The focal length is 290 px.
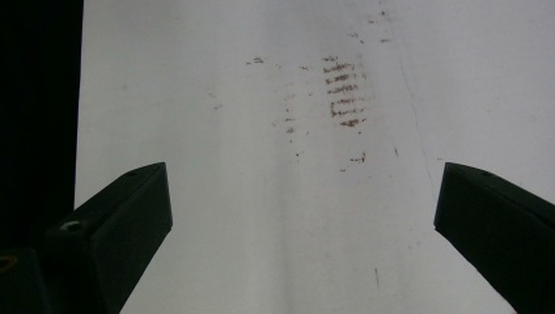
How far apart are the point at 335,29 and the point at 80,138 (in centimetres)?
25.4

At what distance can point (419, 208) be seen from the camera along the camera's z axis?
9.48 inches

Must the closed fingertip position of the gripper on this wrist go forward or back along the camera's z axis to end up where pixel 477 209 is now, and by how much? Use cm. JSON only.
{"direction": "back", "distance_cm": 3.4}

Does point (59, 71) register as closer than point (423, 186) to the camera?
No

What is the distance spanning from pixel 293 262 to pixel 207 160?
0.361ft

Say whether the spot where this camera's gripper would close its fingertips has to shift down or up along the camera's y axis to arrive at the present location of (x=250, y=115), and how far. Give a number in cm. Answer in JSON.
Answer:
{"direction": "up", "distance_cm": 4.3}

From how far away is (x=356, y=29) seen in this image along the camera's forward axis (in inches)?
11.00

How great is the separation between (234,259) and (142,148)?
12.2 cm

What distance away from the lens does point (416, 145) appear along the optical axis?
254mm

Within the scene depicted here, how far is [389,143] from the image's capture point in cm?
25.4

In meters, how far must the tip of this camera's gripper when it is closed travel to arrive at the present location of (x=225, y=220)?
0.137

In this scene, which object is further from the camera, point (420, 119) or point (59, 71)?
point (59, 71)

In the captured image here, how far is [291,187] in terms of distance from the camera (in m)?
0.240

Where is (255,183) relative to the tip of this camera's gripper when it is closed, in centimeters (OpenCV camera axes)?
(-2.7, 1.6, 12.7)

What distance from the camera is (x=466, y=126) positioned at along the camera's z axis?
26.1cm

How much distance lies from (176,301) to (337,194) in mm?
152

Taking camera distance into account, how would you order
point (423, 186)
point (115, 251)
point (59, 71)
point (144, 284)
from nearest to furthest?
point (115, 251)
point (144, 284)
point (423, 186)
point (59, 71)

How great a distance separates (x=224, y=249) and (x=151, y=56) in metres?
0.186

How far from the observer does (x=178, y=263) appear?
0.222 m

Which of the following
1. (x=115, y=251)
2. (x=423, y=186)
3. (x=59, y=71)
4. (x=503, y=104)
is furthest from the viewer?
(x=59, y=71)

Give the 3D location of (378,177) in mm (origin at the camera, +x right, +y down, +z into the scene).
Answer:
(88, 18, 246)

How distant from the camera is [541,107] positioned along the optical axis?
26.8 cm

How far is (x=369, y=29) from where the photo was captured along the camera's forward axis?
0.280 m

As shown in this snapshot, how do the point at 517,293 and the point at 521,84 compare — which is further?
the point at 521,84

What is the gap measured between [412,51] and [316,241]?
0.670 ft

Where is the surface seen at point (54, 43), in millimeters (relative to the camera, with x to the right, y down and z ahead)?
(-242, -123, 306)

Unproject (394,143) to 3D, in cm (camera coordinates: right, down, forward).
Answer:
(10.5, -1.2, 25.4)
